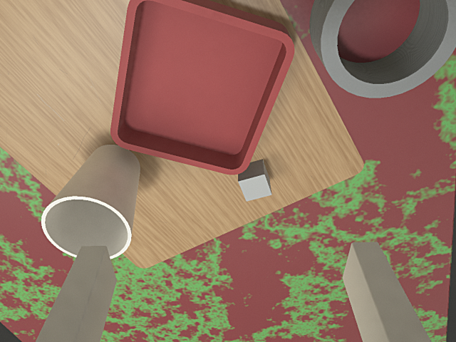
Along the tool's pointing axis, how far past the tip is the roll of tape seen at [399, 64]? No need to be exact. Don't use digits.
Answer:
Two hundred twenty-eight millimetres
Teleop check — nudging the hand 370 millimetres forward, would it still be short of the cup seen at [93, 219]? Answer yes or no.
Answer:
No
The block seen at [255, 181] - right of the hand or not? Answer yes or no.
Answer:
Yes
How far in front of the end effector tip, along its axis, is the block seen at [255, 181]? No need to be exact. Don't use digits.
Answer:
Two hundred twenty-five millimetres
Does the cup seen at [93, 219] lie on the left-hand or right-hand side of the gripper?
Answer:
Left
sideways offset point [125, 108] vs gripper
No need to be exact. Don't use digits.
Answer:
Ninety-three millimetres left
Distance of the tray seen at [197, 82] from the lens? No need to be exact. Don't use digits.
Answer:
Three hundred forty millimetres
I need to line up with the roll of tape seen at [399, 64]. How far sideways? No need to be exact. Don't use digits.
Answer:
One hundred forty-three millimetres right
